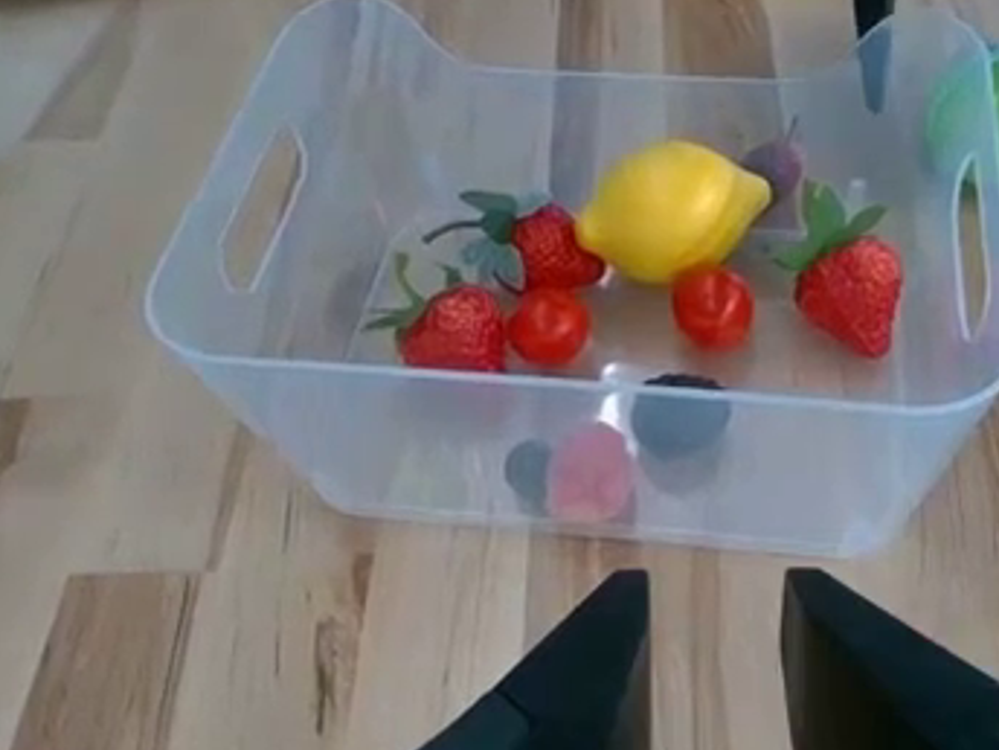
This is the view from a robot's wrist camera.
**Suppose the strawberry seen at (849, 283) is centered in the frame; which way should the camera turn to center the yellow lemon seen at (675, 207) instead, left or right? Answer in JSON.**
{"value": "left"}

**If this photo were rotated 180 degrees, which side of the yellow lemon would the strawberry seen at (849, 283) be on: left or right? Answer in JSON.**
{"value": "left"}

